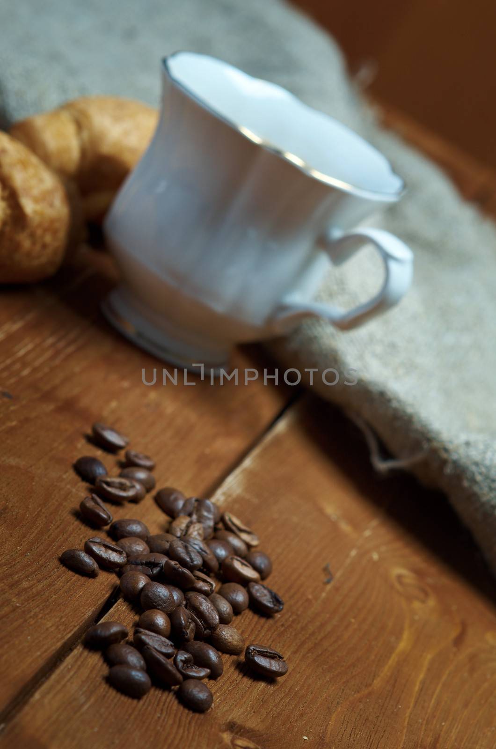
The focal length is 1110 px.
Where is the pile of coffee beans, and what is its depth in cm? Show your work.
Location: (172, 580)
Edge pixels: (96, 423), (210, 704)
Apparent span = sqrt((210 - 96)**2 + (704 - 423)**2) = 303 px
Actual span ~ 7.7 cm
Distance from the camera = focal length * actual span / apparent span = 1110 * 7.7 / 303 = 28.2 cm
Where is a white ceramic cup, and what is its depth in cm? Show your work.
Location: (243, 216)
Edge pixels: (139, 344), (326, 115)
Apparent span = sqrt((326 - 139)**2 + (344 - 115)**2) = 296 px
Actual span ~ 9.1 cm
Distance from the camera = focal length * actual span / apparent span = 1110 * 9.1 / 296 = 34.1 cm
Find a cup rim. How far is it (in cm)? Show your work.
Location: (279, 150)
Edge pixels: (162, 63), (398, 200)
Apparent span = sqrt((398 - 162)**2 + (200 - 63)**2) = 273 px
Actual span ~ 8.0 cm
Distance from the camera = focal length * actual span / apparent span = 1110 * 8.0 / 273 = 32.5 cm
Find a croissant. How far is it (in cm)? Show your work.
Location: (91, 144)
Edge pixels: (13, 136), (149, 141)
Apparent span = sqrt((149 - 13)**2 + (141 - 136)**2) = 136 px
Actual span ~ 4.7 cm
Distance from the camera = focal length * actual span / apparent span = 1110 * 4.7 / 136 = 38.4 cm
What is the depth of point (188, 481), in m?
0.324
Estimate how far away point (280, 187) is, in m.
0.331
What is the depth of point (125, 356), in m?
0.358
